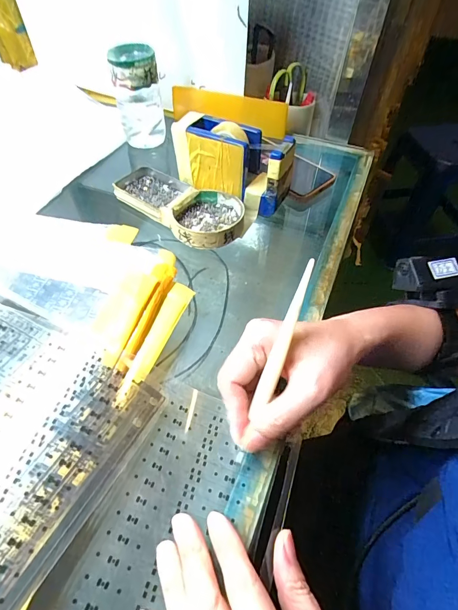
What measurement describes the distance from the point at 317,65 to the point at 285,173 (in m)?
0.317

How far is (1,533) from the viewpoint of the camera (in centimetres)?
18.9

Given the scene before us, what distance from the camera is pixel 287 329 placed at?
0.750 ft

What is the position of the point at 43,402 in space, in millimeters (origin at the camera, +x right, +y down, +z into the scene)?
(-125, 66, 232)

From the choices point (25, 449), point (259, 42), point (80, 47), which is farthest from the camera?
point (80, 47)

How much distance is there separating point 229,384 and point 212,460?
0.198 feet

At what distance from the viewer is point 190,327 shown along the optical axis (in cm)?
52.1

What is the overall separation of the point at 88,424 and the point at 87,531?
6.1cm

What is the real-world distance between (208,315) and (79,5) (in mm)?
557

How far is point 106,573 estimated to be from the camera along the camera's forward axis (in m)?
0.196

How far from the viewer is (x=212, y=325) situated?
51.8 centimetres

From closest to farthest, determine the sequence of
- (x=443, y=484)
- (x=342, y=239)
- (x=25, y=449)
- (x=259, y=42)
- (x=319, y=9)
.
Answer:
1. (x=25, y=449)
2. (x=443, y=484)
3. (x=342, y=239)
4. (x=319, y=9)
5. (x=259, y=42)

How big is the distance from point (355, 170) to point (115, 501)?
49.3cm

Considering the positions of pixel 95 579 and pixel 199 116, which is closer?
pixel 95 579

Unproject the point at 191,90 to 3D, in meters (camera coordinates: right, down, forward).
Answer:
(-0.060, -0.342, 0.548)

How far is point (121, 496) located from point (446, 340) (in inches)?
10.95

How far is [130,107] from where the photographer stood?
18.99 inches

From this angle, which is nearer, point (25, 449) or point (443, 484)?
point (25, 449)

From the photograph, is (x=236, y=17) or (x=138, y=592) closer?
(x=138, y=592)

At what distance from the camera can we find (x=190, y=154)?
0.400 metres

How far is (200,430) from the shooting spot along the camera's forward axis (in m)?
0.256

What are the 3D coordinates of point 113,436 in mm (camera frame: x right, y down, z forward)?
(-78, 89, 231)

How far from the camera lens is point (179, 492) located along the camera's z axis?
230 mm
